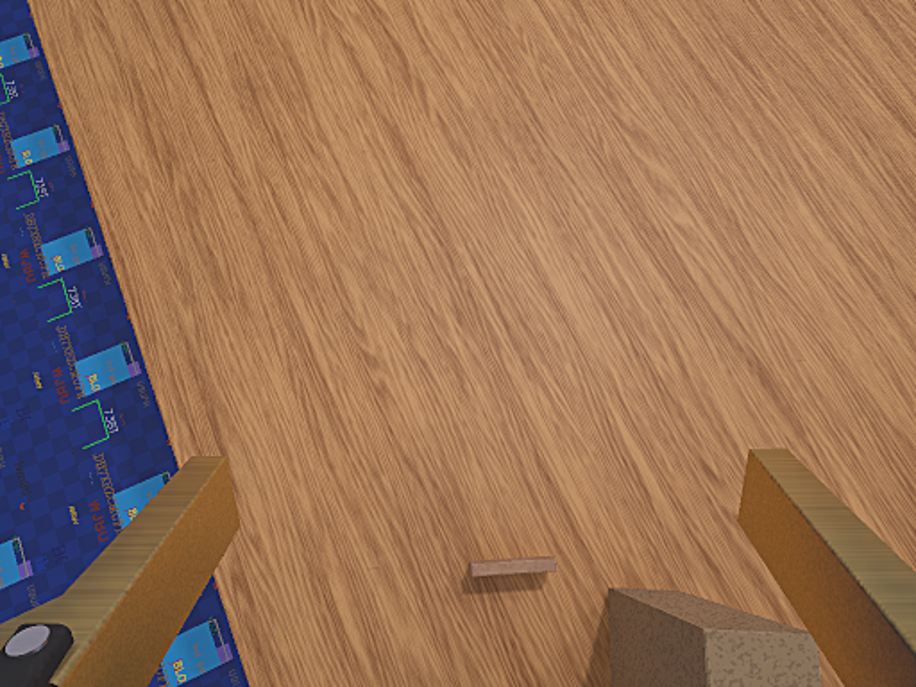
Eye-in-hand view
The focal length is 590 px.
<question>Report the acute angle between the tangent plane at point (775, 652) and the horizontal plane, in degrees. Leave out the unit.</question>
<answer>0</answer>
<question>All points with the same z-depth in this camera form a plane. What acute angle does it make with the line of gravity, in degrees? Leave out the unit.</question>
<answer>73</answer>
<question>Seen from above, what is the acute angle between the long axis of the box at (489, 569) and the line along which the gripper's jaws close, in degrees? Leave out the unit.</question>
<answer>3</answer>
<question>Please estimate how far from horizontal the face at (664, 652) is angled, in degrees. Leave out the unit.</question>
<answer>90</answer>
